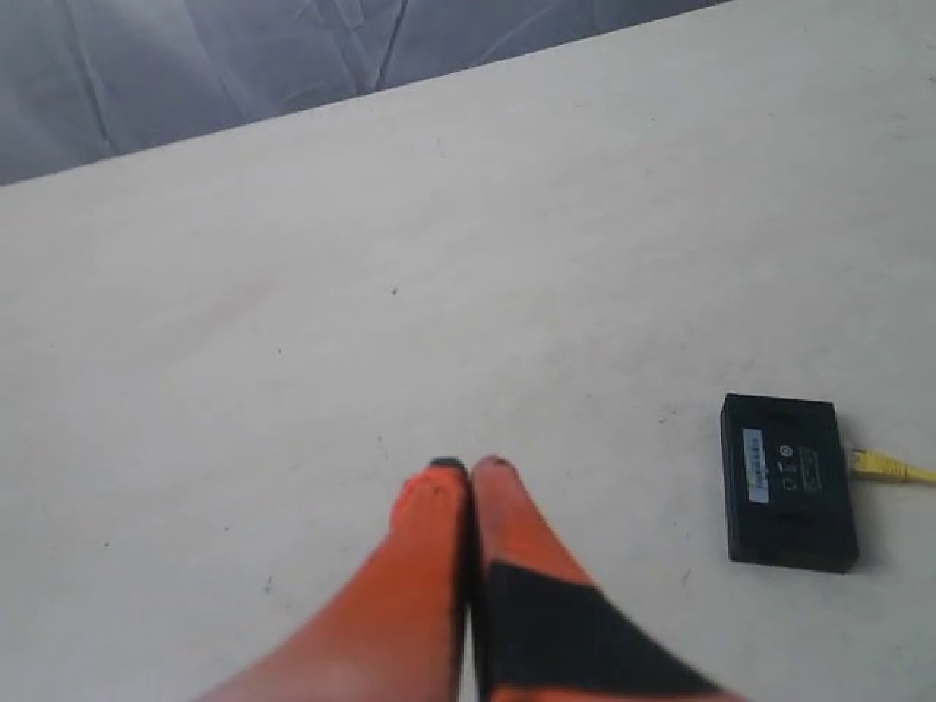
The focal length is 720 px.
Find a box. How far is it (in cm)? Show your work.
Pixel: (789, 478)
Endpoints: (784, 398), (794, 567)
Size in pixels = sqrt((794 - 784)^2 + (567 - 398)^2) = 169 px
Actual size ≈ 8.4 cm
Depth = focal length * actual size / size in pixels = 720 * 8.4 / 169 = 35.8 cm
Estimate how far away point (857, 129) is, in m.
0.549
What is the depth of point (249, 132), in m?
0.622
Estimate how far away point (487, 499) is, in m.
0.100
